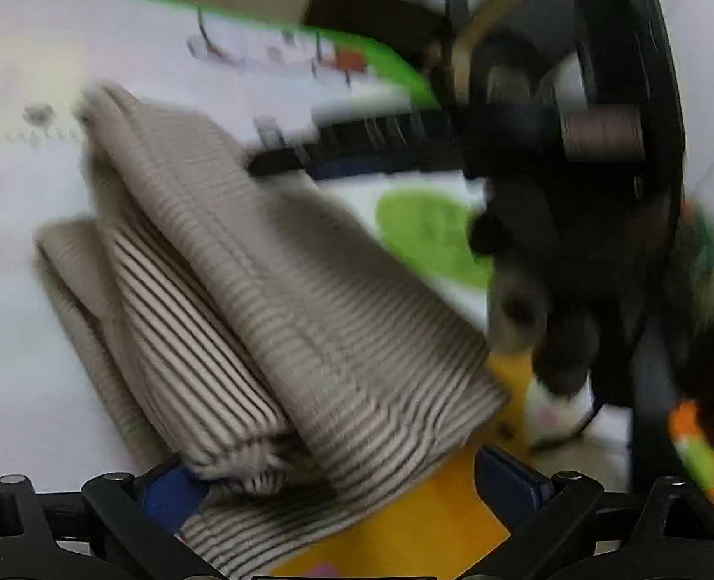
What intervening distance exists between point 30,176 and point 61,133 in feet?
0.196

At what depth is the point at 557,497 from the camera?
0.274 ft

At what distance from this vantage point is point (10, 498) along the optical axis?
70 mm

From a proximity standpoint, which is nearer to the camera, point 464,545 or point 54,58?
point 464,545

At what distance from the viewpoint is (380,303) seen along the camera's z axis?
16.6 cm

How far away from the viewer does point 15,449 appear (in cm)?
15.5

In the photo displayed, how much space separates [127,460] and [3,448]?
0.190ft

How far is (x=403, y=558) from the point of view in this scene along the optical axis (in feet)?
0.644

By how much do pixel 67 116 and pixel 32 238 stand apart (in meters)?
0.151

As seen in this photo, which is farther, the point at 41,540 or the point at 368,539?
the point at 368,539

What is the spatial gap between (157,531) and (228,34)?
0.597m

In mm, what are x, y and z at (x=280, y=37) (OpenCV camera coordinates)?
(-100, -350, 587)

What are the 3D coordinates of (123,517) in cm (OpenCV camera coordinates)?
(-4.3, 4.1, 7.3)

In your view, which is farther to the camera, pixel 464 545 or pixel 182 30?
pixel 182 30

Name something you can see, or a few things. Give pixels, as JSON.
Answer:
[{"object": "striped cloth", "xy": [238, 309]}]

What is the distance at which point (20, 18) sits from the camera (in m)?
0.332

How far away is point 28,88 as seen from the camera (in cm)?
31.9

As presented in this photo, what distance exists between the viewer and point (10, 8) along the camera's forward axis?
0.321 meters
